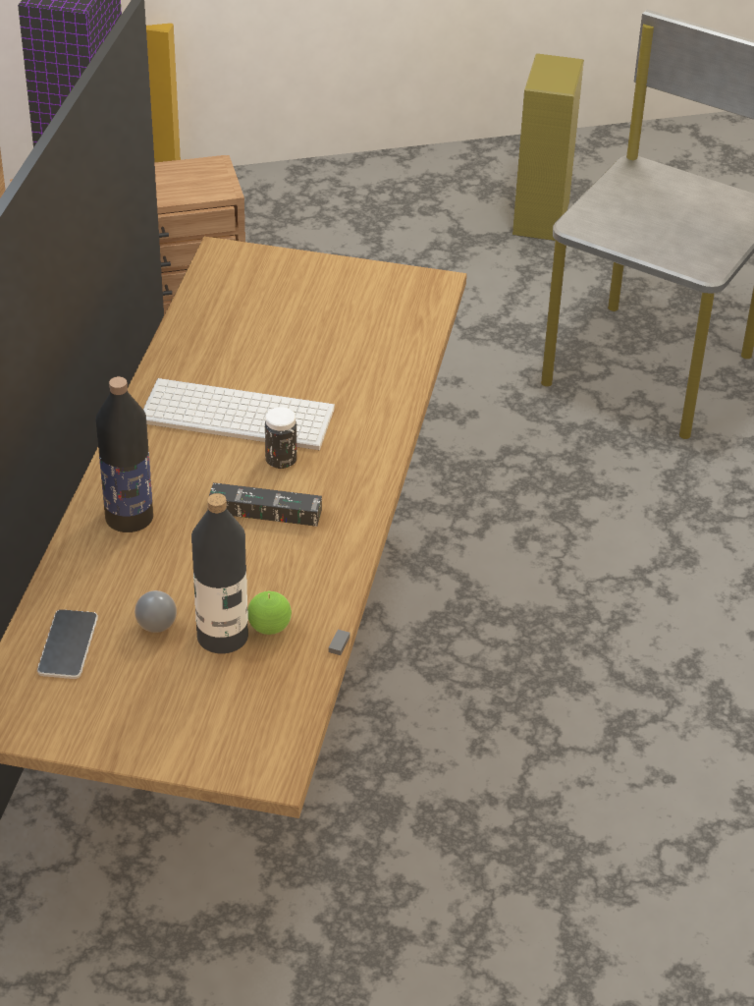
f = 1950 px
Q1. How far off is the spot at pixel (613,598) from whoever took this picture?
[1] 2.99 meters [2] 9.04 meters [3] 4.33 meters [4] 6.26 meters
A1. [3] 4.33 meters

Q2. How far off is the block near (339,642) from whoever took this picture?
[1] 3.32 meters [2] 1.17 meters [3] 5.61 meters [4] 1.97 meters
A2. [1] 3.32 meters

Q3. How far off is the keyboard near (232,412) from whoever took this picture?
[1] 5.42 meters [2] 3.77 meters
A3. [2] 3.77 meters

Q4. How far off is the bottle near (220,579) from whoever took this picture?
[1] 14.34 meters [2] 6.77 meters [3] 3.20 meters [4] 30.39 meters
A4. [3] 3.20 meters

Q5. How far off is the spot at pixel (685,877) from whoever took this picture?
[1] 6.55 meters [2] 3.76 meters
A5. [2] 3.76 meters

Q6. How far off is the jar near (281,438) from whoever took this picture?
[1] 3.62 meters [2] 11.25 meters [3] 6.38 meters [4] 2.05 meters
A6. [1] 3.62 meters

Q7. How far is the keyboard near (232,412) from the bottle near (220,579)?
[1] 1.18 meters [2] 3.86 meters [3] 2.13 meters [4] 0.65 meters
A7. [4] 0.65 meters

